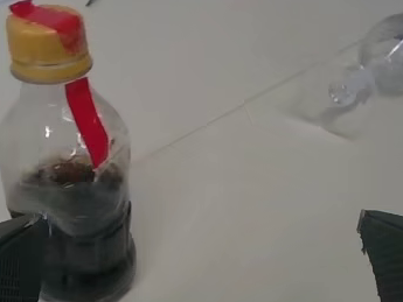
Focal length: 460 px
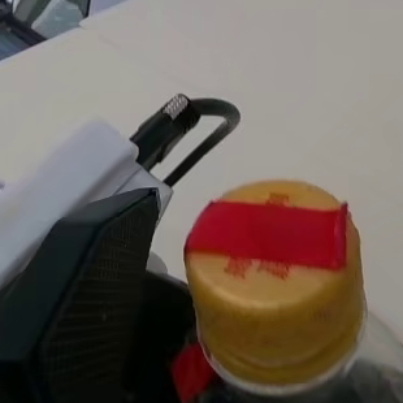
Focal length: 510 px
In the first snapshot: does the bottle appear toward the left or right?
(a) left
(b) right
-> (a) left
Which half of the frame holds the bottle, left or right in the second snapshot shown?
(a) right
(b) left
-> (a) right
